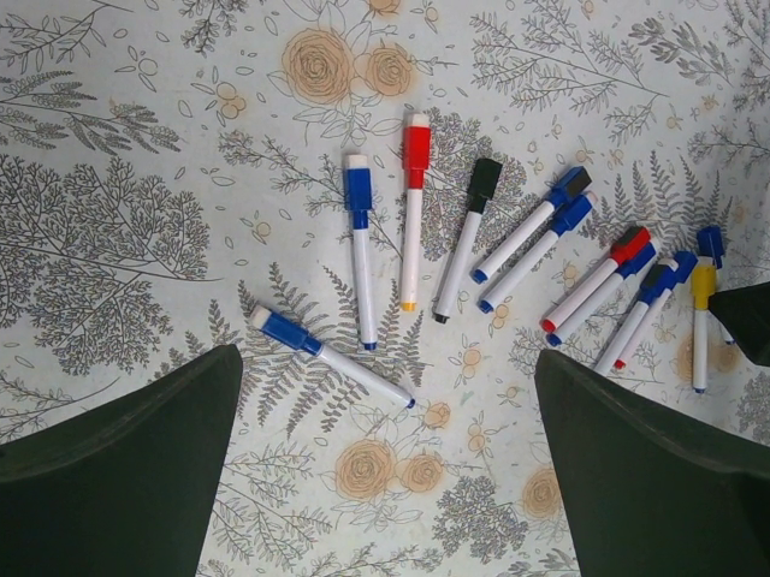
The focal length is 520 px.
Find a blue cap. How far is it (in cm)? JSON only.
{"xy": [709, 235], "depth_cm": 39.9}
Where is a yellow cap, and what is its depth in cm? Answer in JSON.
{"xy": [702, 281], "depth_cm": 40.3}
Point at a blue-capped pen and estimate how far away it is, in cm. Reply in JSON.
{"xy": [270, 321], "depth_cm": 27.5}
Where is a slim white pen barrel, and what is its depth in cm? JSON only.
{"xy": [330, 355], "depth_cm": 29.4}
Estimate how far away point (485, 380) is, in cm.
34.8
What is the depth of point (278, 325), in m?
0.28
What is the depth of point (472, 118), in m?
0.32
